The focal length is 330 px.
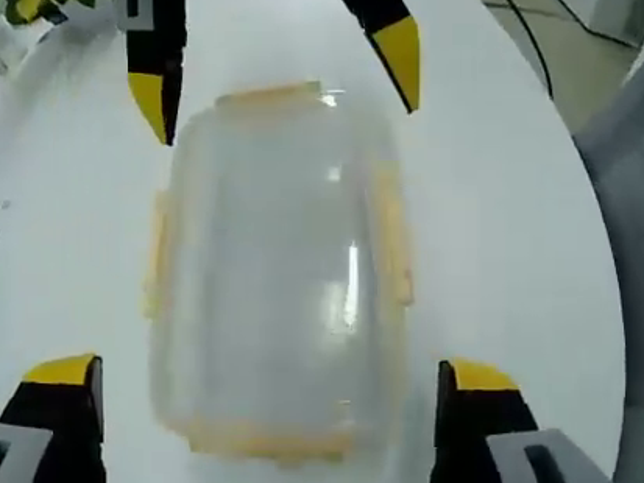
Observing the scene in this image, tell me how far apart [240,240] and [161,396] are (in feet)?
0.402

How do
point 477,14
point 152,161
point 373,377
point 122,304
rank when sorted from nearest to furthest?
point 373,377 < point 122,304 < point 152,161 < point 477,14

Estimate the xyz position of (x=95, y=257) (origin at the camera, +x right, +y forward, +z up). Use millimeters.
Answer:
(-183, 225, -18)

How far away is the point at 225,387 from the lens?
0.610ft

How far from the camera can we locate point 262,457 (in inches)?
6.62

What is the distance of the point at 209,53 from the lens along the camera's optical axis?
0.984 ft

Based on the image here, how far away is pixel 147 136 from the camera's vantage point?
266 millimetres

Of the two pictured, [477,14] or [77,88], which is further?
[77,88]

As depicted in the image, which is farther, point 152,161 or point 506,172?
point 152,161

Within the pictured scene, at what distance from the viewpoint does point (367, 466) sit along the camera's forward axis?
16.2 centimetres

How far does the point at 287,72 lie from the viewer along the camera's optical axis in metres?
0.274

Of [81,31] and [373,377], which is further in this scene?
[81,31]

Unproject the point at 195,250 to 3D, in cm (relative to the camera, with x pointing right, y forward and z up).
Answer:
(-8.8, 22.0, -0.7)

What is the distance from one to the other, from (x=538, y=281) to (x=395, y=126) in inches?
6.15

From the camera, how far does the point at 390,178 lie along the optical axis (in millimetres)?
225

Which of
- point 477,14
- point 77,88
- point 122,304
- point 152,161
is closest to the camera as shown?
point 122,304

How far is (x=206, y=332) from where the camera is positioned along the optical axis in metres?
0.199

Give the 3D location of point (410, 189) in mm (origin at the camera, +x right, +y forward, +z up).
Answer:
(62, 221, 35)

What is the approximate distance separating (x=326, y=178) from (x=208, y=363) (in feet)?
0.488

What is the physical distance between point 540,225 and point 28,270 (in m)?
0.444

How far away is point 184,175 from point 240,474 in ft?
0.737

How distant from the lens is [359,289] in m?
0.202

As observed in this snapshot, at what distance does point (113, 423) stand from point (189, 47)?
385 mm
